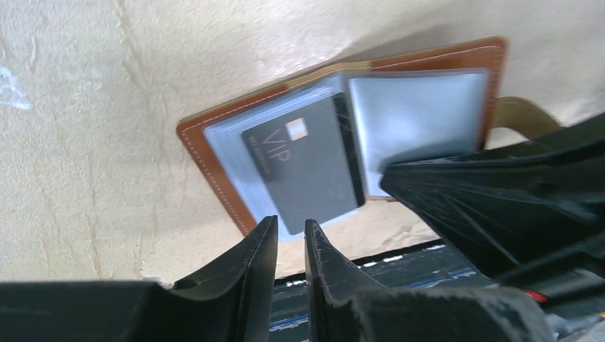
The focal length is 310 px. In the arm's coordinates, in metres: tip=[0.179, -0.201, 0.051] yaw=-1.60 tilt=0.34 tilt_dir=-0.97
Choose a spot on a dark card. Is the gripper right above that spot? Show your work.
Dark card: at (303, 167)
Going straight down, the gripper lands at: (277, 185)
Gap right in the image ≈ 0.016 m
Gap up in the image ≈ 0.010 m
Image right, in the arm's axes = (cos(yaw), sin(yaw)) = (cos(-1.60), sin(-1.60)) = (-0.029, -1.000)
Image up, in the arm's axes = (-sin(yaw), cos(yaw)) = (1.000, -0.029)
Move = gap right × image right + gap up × image up = 0.016 × (-0.029, -1.000) + 0.010 × (1.000, -0.029) = (0.010, -0.016) m
New position = tip + move = (0.179, -0.201) + (0.010, -0.016) = (0.189, -0.217) m
Length of the move = √(0.010² + (-0.016)²) = 0.019 m
Lined up (within 0.02 m)? 0.019 < 0.02, so yes
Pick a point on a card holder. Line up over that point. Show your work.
Card holder: at (207, 160)
Going straight down, the gripper lands at: (277, 185)
Gap right in the image ≈ -0.035 m
Gap up in the image ≈ 0.019 m
Image right, in the arm's axes = (cos(yaw), sin(yaw)) = (cos(-1.60), sin(-1.60)) = (-0.029, -1.000)
Image up, in the arm's axes = (-sin(yaw), cos(yaw)) = (1.000, -0.029)
Move = gap right × image right + gap up × image up = -0.035 × (-0.029, -1.000) + 0.019 × (1.000, -0.029) = (0.020, 0.034) m
New position = tip + move = (0.179, -0.201) + (0.020, 0.034) = (0.199, -0.167) m
Length of the move = √(0.020² + 0.034²) = 0.039 m
Lined up already (within 0.02 m)? 0.039 ≥ 0.02, so no
